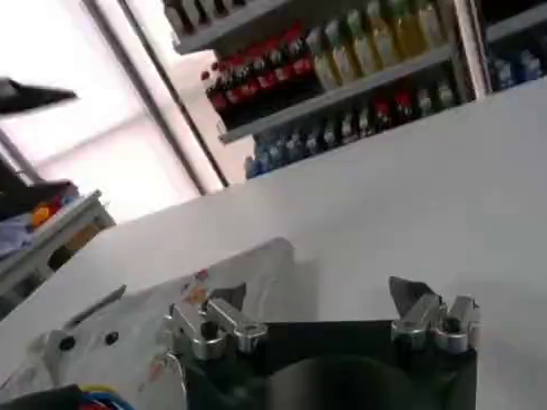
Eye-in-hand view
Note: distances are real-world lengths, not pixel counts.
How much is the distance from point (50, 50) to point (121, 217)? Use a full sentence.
Point (50, 50) and point (121, 217) sit about 1.13 metres from each other.
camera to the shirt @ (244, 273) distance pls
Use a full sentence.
Measured from the camera, the shirt @ (244, 273) is 0.37 metres away.
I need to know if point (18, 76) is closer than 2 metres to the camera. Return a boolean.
false
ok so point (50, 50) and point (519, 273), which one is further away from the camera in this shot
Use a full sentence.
Of point (50, 50) and point (519, 273), the more distant from the viewpoint is point (50, 50).
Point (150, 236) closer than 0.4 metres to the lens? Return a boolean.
false
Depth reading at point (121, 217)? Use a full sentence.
The camera is separated from point (121, 217) by 2.78 metres.
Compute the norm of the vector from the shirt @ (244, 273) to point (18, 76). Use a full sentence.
The distance of the shirt @ (244, 273) from point (18, 76) is about 2.66 metres.
